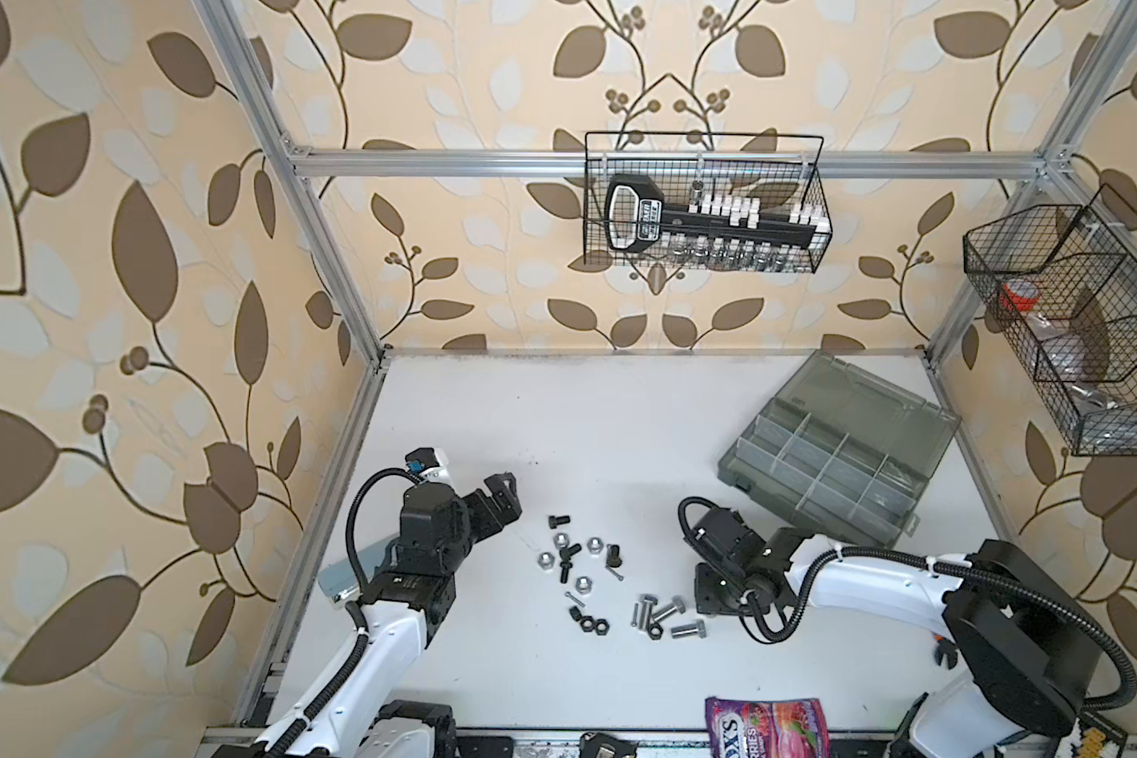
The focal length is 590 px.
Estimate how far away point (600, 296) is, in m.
1.15
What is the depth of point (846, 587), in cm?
56.5
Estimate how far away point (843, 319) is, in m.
1.20
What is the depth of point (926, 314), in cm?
118.3
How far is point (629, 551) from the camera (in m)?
0.95
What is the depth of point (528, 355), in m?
1.23
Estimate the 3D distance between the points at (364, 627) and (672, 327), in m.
0.84
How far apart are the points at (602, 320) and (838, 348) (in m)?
0.50
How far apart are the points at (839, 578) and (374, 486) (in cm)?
57.3
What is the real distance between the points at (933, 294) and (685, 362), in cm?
49.5
